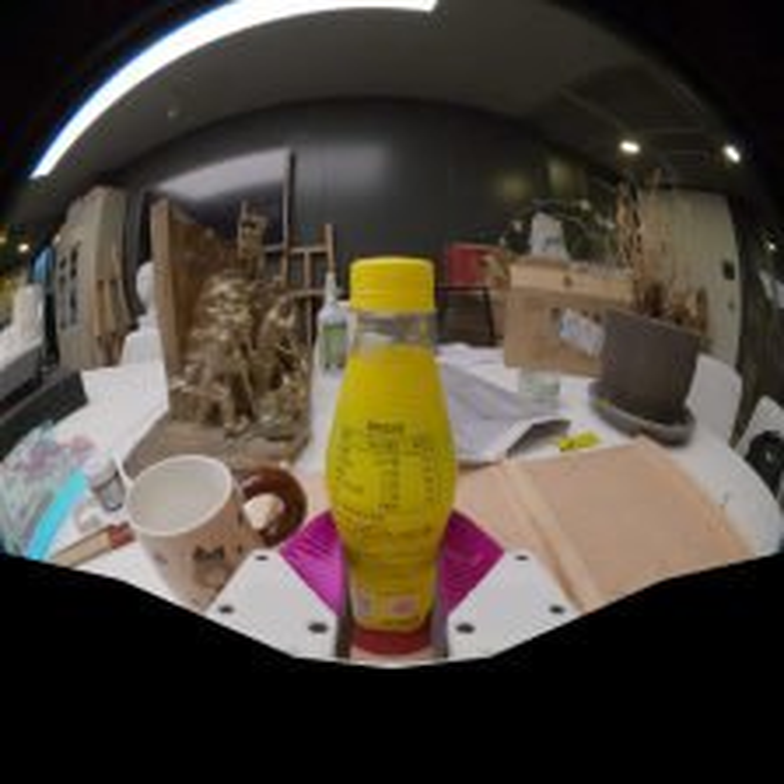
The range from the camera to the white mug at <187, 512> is 7.2 inches.
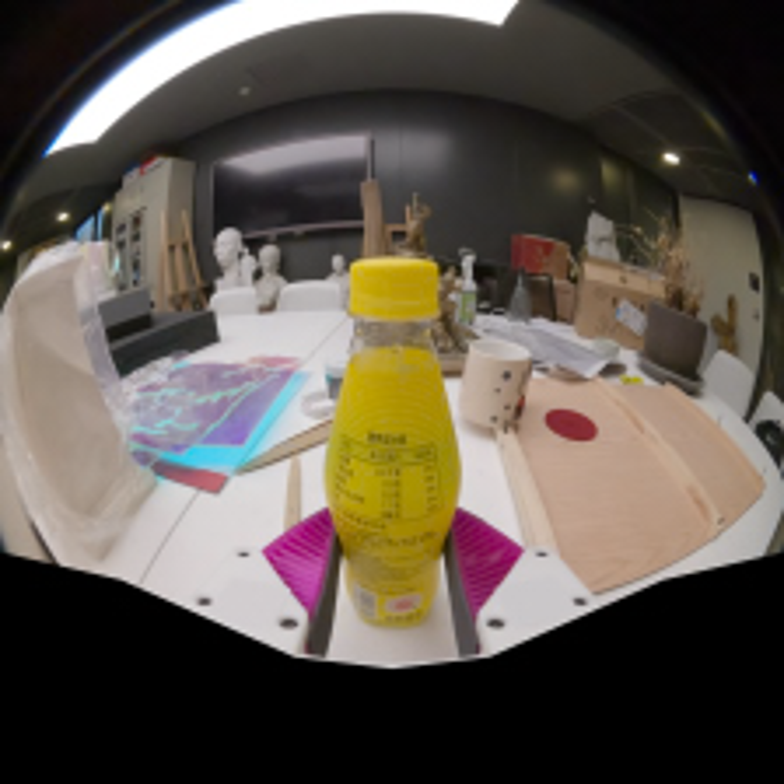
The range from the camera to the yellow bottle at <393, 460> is 4.0 inches.
